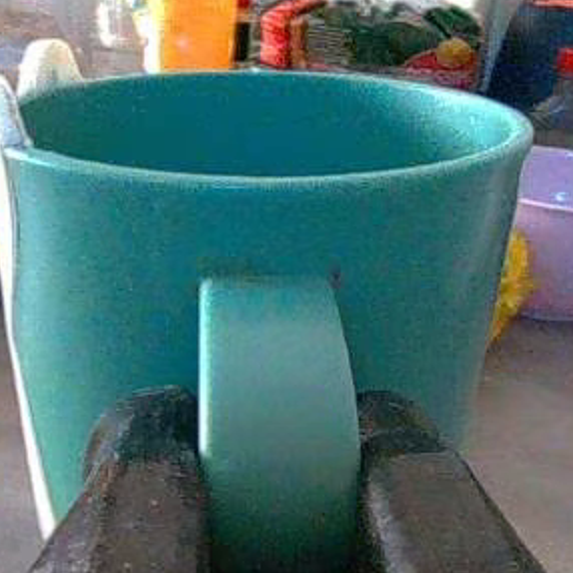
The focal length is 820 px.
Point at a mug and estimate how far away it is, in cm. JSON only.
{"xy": [273, 245], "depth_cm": 9.1}
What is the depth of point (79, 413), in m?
0.113
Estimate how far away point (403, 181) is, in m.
0.092
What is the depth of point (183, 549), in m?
0.064
